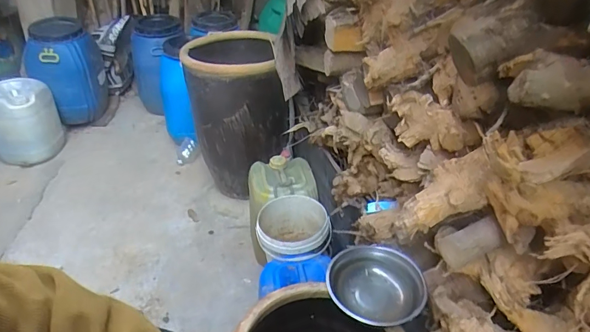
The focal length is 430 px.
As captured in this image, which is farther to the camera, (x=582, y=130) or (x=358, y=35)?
(x=358, y=35)

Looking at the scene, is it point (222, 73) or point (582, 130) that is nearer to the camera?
point (582, 130)

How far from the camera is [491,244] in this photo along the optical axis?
0.730 meters

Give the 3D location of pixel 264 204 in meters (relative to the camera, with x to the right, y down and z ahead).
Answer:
(-0.106, 0.130, 1.451)

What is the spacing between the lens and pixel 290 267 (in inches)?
49.18

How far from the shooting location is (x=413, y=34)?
2.969 ft

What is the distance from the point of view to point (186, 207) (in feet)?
6.660

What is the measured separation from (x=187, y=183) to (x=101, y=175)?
0.460m

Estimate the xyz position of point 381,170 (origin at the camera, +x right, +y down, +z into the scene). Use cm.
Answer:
(22.8, 1.1, 112.2)

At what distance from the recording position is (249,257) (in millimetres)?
1741

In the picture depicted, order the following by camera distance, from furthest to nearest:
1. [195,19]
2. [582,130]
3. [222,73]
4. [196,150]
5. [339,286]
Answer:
[195,19] > [196,150] > [222,73] > [339,286] > [582,130]

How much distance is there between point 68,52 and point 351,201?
2.005 metres

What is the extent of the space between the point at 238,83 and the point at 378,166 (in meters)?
0.709

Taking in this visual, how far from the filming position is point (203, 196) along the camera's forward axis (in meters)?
2.061

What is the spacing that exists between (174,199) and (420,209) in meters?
1.570

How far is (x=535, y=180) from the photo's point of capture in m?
0.564

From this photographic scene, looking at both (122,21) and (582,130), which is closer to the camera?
(582,130)

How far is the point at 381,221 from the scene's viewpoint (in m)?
1.065

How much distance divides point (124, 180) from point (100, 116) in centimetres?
66.2

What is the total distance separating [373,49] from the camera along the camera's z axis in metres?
1.140

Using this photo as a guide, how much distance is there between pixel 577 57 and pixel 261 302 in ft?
2.326

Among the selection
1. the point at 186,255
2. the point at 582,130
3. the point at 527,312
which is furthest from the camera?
the point at 186,255

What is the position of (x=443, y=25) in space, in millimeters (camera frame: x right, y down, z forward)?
(305, -288, 872)
